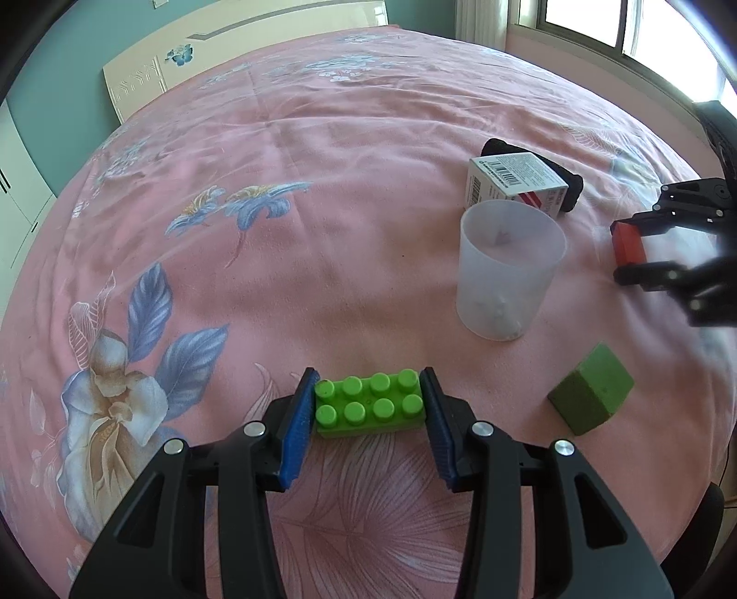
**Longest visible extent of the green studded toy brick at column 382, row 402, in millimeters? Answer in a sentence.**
A ruler laid along the green studded toy brick at column 382, row 402 would read about 40 mm.

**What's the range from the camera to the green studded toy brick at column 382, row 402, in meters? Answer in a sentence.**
Measured from the camera, the green studded toy brick at column 382, row 402 is 0.099 m away.

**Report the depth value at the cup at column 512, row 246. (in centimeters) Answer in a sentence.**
From where the picture was taken, the cup at column 512, row 246 is about 12.9 cm away.

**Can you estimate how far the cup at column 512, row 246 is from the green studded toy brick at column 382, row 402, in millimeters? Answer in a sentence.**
Going straight from the green studded toy brick at column 382, row 402 to the cup at column 512, row 246 covers 100 mm.

